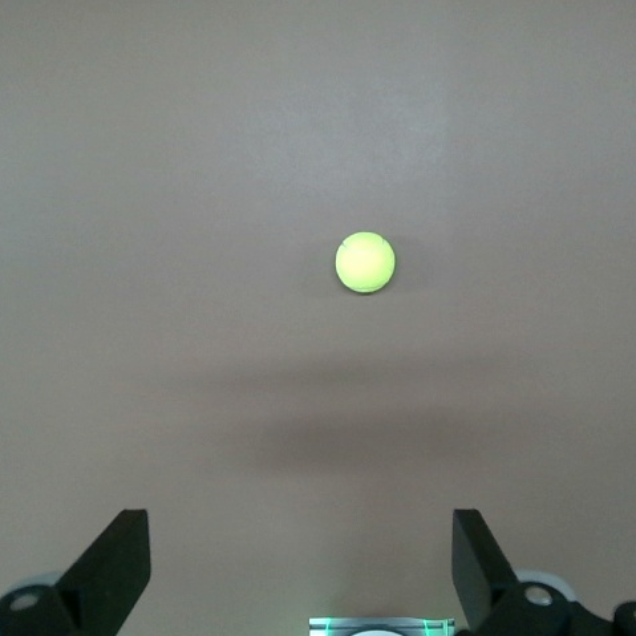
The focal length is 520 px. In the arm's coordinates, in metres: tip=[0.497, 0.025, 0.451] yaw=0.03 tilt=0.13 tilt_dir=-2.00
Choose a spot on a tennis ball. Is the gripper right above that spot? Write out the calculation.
Tennis ball: pixel (364, 254)
Spot straight below the gripper: (347, 299)
Gap right in the picture ≈ 0.021 m
Gap up in the picture ≈ 0.053 m
Picture right, in the arm's axes = (cos(yaw), sin(yaw)) = (cos(0.03), sin(0.03)) = (1.000, 0.030)
Picture up, in the arm's axes = (-sin(yaw), cos(yaw)) = (-0.030, 1.000)
Move = gap right × picture right + gap up × picture up = 0.021 × (1.000, 0.030) + 0.053 × (-0.030, 1.000) = (0.019, 0.054) m
Target = tip + move = (0.497, 0.025) + (0.019, 0.054) = (0.516, 0.079) m
Length of the move = √(0.019² + 0.054²) = 0.057 m
Lined up (within 0.02 m)? 0.057 ≥ 0.02, so no
